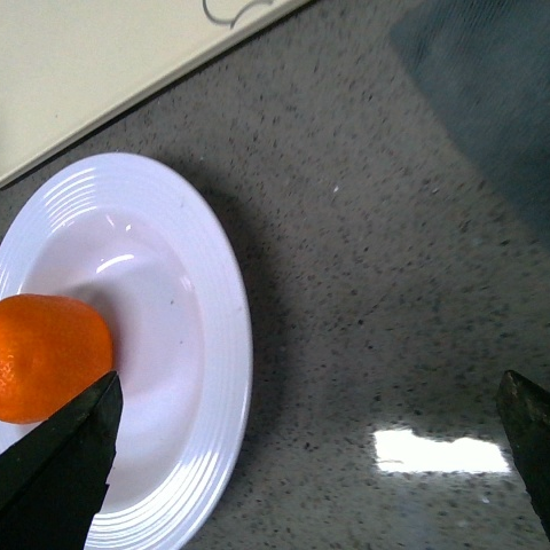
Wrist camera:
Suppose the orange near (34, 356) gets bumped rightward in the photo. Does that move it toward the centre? yes
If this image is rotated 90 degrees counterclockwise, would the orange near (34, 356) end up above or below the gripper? below
